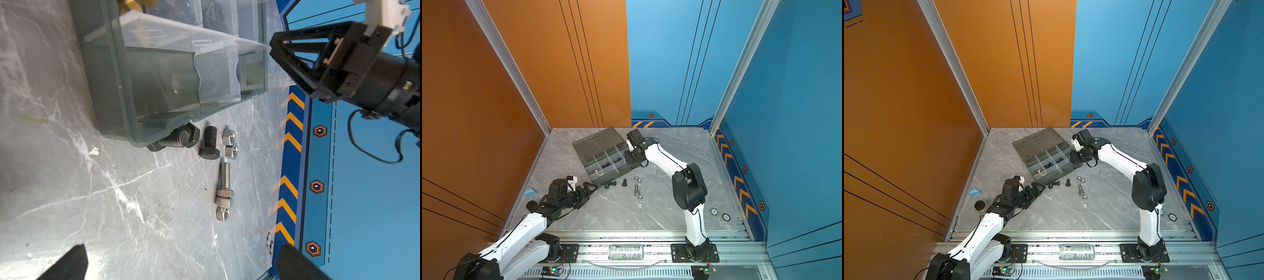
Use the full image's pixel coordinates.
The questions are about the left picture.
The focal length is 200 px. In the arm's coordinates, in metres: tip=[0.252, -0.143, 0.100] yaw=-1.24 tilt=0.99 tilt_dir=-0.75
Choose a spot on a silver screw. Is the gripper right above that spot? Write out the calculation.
Silver screw: at (225, 180)
Spot straight below the gripper: (83, 211)
Gap right in the picture ≈ 0.211 m
Gap up in the picture ≈ -0.016 m, after correcting for the viewing angle (in raw pixels, the point is above the landing spot)
Picture right, in the arm's axes = (cos(yaw), sin(yaw)) = (cos(-1.24), sin(-1.24)) = (0.325, -0.946)
Picture up, in the arm's axes = (-sin(yaw), cos(yaw)) = (0.946, 0.325)
Move = gap right · picture right + gap up · picture up = 0.211 · (0.325, -0.946) + (-0.016) · (0.946, 0.325) = (0.053, -0.205) m
Goal = tip + move = (0.252, -0.143) + (0.053, -0.205) = (0.305, -0.348) m
Length of the move = √(0.053² + (-0.205)²) = 0.212 m
Lined up (within 0.02 m)? 0.212 ≥ 0.02, so no
